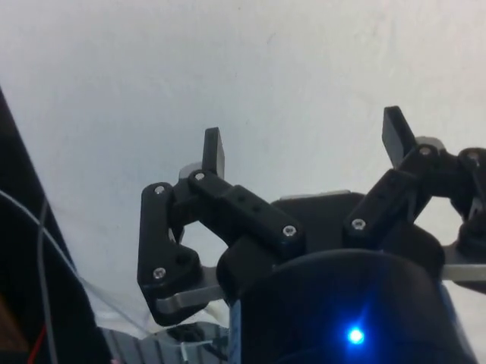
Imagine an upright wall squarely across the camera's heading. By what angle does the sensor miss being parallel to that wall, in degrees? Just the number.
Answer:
48
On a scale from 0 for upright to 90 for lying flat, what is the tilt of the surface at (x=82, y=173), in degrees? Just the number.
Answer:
90
